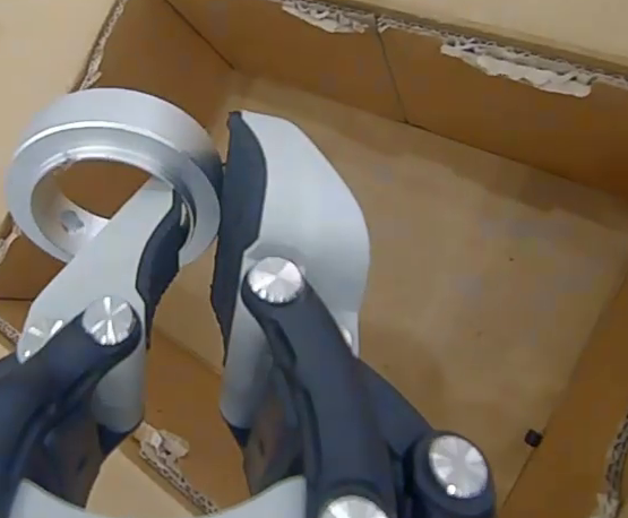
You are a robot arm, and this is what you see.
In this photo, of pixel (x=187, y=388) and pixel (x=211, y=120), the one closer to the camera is pixel (x=187, y=388).
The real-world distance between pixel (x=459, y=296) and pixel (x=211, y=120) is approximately 0.217 m.
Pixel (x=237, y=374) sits 0.094 m from the camera.
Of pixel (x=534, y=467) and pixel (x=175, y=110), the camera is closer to pixel (x=175, y=110).
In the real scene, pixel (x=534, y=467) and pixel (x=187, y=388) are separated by 0.202 m, point to point.
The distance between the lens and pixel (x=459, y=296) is 0.376 m.
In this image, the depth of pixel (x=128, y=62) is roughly 0.302 m.
